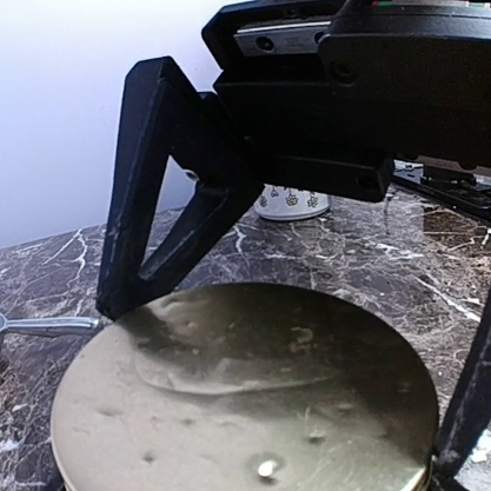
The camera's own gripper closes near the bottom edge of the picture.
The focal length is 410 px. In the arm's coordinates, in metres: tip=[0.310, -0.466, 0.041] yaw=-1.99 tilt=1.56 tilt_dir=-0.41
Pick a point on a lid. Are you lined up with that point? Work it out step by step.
Lid: at (244, 411)
Going straight down, the gripper lands at: (250, 480)
Gap right in the image ≈ 0.002 m
Gap up in the image ≈ -0.007 m, ignoring height (the point only appears above the landing spot because of the viewpoint)
Image right, in the arm's axes = (cos(yaw), sin(yaw)) = (cos(-1.99), sin(-1.99)) = (-0.407, -0.913)
Image up, in the arm's axes = (-sin(yaw), cos(yaw)) = (0.913, -0.407)
Move = gap right × image right + gap up × image up = 0.002 × (-0.407, -0.913) + (-0.007) × (0.913, -0.407) = (-0.007, 0.001) m
Target = tip + move = (0.310, -0.466) + (-0.007, 0.001) = (0.303, -0.465) m
Length of the move = √((-0.007)² + 0.001²) = 0.007 m
Lined up (within 0.02 m)? 0.007 < 0.02, so yes
